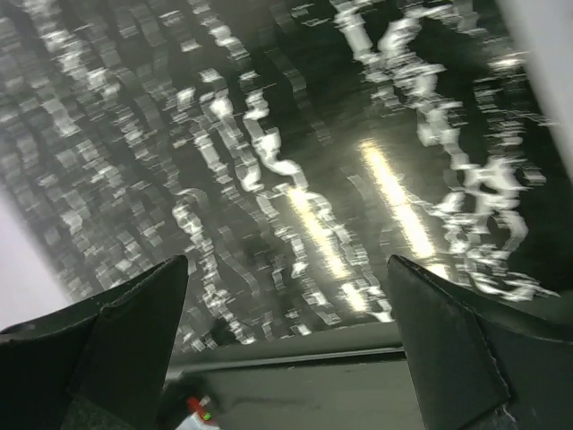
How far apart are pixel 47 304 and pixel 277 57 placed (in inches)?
31.79

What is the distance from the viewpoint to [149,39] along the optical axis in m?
0.346

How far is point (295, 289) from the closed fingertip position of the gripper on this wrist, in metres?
0.236

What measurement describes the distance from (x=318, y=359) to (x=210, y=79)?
1.058 feet

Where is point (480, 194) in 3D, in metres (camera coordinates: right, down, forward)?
(0.132, -0.017, 0.242)

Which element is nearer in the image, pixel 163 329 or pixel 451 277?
pixel 163 329

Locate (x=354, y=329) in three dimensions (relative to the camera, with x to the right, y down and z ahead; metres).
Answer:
(0.065, 0.113, 0.357)

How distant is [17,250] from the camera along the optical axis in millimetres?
778

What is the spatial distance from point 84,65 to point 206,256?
27.2 centimetres

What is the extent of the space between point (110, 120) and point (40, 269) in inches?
21.94

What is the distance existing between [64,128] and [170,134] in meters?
0.225

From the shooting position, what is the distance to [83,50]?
40.7 cm

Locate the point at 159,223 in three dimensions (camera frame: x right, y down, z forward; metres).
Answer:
(-0.173, 0.006, 0.464)

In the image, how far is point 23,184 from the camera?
65.4 cm

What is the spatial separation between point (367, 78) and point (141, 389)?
0.234 meters

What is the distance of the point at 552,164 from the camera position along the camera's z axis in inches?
8.38

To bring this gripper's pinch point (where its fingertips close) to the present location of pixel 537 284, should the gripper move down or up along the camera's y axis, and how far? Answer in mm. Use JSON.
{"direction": "down", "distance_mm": 27}

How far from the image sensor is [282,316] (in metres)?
0.408

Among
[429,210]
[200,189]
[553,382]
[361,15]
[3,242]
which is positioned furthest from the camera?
[3,242]

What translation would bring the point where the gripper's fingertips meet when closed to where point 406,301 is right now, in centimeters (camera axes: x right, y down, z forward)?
(4.4, 1.1, -2.3)

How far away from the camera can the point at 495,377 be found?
0.072m

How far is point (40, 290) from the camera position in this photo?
0.785 metres

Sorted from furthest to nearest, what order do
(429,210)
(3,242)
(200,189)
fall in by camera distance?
(3,242), (200,189), (429,210)

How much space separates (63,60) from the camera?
43.5cm

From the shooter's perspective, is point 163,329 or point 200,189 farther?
point 200,189

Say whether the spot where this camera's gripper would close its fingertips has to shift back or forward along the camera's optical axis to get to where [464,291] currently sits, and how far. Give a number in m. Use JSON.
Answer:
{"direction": "back", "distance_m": 0.047}

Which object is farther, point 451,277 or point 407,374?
point 407,374
